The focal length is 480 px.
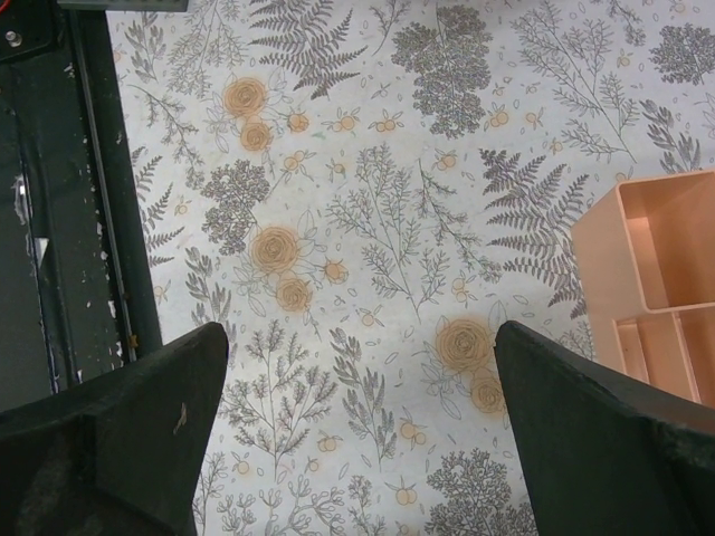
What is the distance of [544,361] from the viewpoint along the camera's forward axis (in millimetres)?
108

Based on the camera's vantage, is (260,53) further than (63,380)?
Yes

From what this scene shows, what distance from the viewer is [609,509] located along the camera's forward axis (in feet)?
0.261

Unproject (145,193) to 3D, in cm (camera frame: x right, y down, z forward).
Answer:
(-18.7, -6.6, 42.8)

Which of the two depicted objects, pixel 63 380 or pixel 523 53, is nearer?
pixel 63 380

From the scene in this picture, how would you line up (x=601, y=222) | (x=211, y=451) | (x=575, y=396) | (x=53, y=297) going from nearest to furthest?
(x=575, y=396) < (x=601, y=222) < (x=211, y=451) < (x=53, y=297)

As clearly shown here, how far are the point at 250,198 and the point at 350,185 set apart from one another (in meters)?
0.086

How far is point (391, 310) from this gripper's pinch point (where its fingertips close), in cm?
23.8

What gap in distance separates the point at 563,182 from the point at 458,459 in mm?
236

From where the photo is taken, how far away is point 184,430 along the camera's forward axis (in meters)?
0.115

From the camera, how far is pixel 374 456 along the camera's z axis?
1.189 feet

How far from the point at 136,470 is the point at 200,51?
0.449m

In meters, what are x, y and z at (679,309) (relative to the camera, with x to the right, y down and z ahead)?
(0.190, 0.025, 0.280)

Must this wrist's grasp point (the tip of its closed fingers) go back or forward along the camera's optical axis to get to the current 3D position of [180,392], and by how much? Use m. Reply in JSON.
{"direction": "back", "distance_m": 0.037}

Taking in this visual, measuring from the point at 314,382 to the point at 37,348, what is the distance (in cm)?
23.6

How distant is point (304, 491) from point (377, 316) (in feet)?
0.471

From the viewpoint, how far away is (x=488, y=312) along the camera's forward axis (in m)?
0.378

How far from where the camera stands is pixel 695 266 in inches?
12.81

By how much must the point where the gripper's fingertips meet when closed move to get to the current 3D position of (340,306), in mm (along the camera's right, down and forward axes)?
(-15, 11, 241)

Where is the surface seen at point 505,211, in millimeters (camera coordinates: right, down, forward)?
(121, -46, 394)

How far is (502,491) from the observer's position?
34.9cm

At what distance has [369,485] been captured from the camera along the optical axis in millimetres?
358

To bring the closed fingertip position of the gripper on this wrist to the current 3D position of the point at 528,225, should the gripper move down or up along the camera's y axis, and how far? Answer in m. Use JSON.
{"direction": "up", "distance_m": 0.055}

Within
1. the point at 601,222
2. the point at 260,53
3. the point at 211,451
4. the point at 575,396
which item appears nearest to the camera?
the point at 575,396

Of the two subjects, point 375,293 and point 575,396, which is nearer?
point 575,396

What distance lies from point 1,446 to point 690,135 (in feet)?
1.576

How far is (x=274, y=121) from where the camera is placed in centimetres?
43.1
